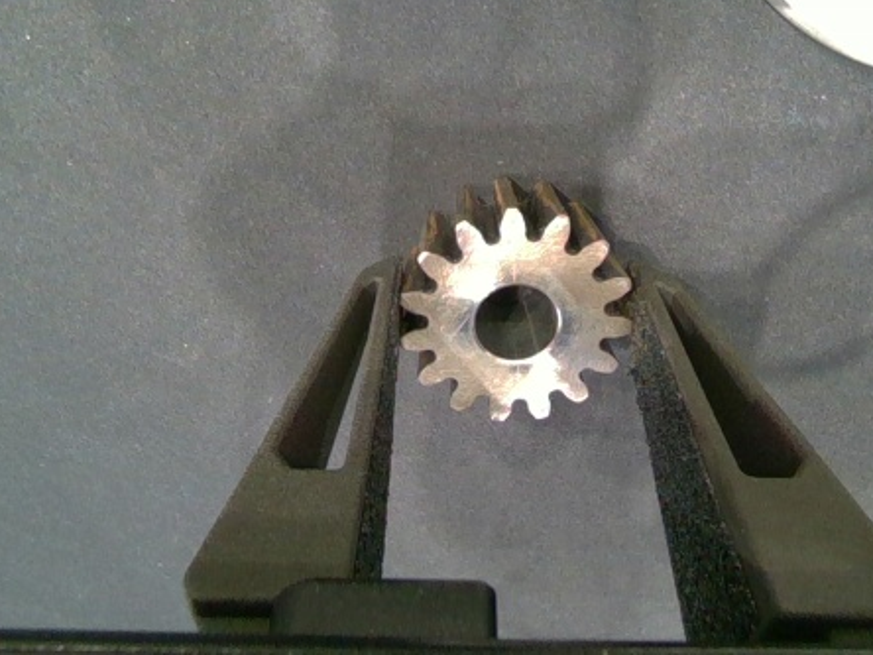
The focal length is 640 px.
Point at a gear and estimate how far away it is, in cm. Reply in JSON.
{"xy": [486, 258], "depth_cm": 11.2}
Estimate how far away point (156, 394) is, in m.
0.15
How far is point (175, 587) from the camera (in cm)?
17.3
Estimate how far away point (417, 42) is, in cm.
11.9
